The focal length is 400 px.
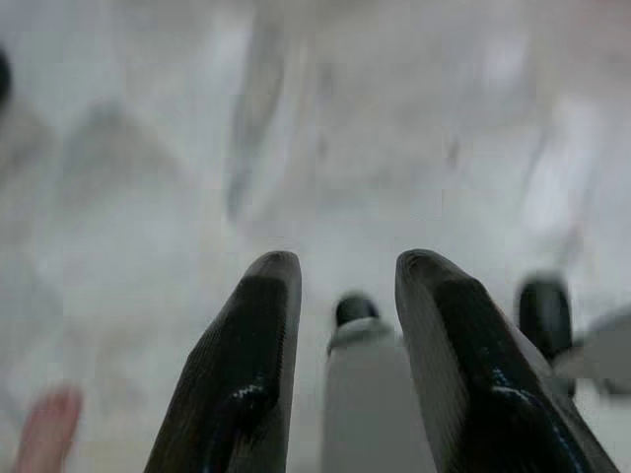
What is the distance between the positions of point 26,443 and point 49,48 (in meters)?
0.799

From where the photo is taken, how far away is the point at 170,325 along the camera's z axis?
28.39 inches

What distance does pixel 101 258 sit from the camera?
2.629 ft

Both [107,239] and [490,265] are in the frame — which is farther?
[107,239]

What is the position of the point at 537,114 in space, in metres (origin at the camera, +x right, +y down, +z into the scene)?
(0.378, -0.211, 0.687)

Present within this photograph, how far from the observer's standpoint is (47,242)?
2.714 ft

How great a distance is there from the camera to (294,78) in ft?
2.488

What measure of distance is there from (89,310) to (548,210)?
0.859 metres

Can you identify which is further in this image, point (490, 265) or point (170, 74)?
point (170, 74)

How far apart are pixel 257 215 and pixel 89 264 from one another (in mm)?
382

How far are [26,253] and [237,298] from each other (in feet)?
3.164

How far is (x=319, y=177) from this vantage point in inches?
27.58

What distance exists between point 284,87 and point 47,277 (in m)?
0.617

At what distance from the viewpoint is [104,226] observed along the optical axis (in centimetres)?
81.1

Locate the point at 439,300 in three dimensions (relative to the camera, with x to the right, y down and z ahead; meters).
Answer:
(0.021, 0.011, 0.071)

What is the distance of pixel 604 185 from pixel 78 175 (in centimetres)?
98.9

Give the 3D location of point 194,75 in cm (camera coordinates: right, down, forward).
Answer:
(-25.5, -33.2, 81.7)

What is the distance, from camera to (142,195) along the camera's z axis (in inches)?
31.41

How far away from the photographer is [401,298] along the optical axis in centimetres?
9.7

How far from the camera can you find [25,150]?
2.807 feet
